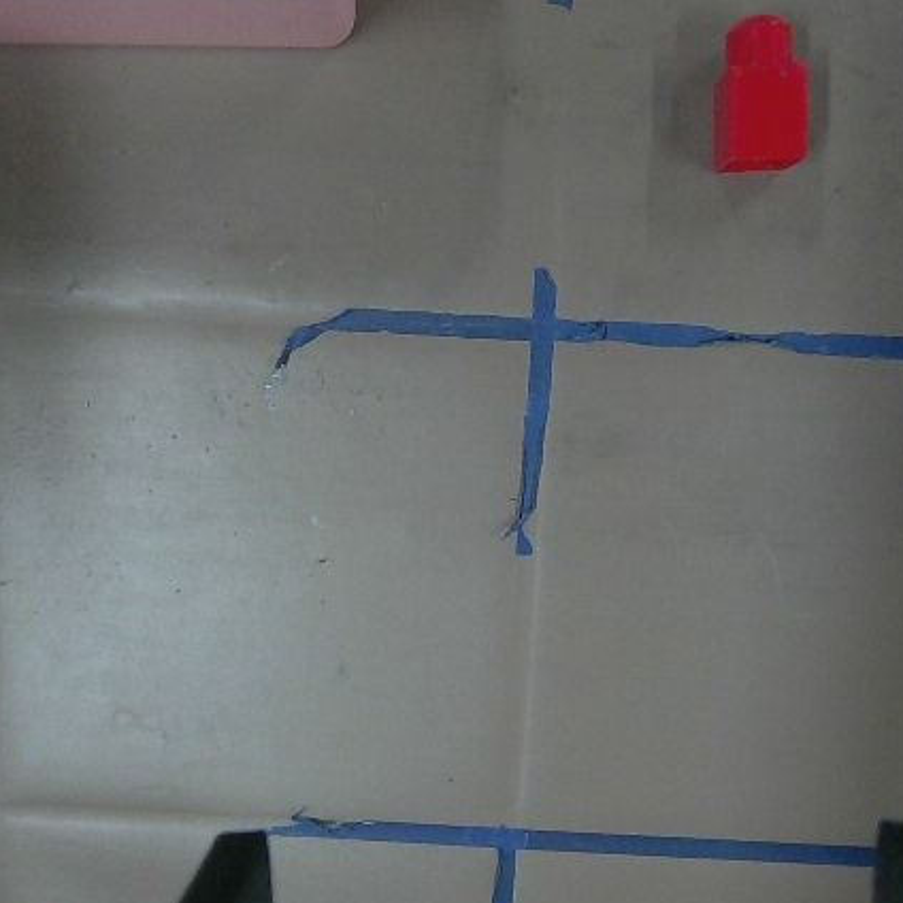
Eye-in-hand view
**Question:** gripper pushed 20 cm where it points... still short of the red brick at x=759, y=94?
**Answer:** Yep.

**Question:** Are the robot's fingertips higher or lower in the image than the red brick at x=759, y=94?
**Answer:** Lower.

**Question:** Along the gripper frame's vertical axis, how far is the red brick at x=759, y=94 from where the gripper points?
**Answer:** 18.9 cm up.

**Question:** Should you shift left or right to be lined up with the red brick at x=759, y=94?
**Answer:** Right.

